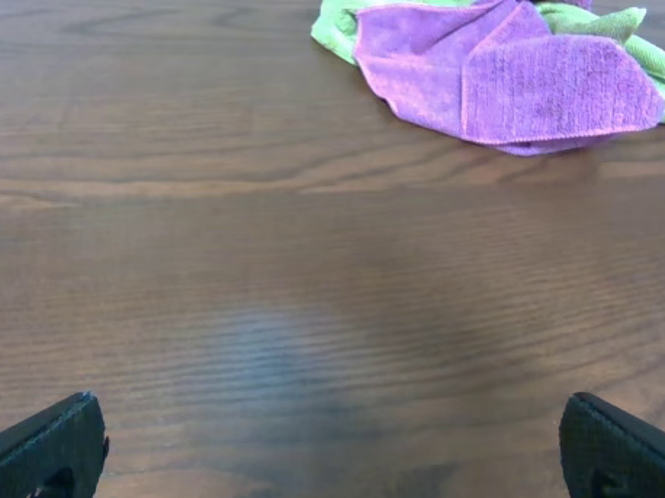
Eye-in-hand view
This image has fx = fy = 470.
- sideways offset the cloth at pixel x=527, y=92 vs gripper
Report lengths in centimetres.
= right: 14.2
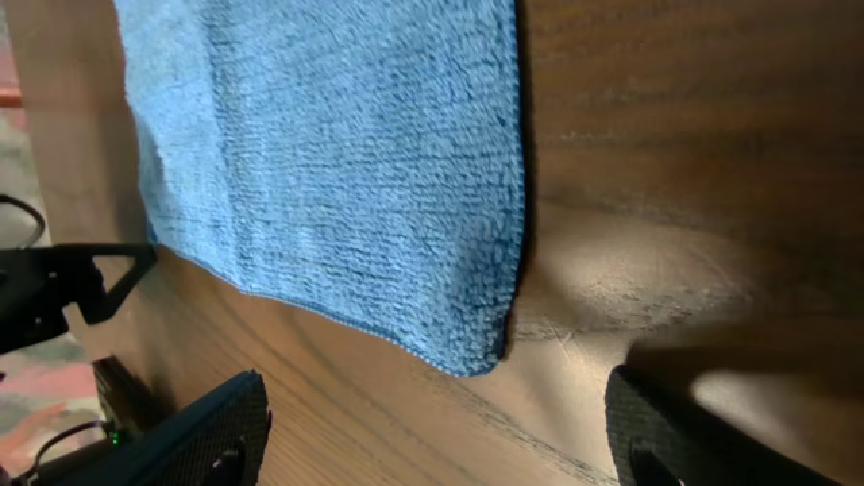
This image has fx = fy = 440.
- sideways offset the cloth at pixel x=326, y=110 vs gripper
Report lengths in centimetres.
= left: 3.6
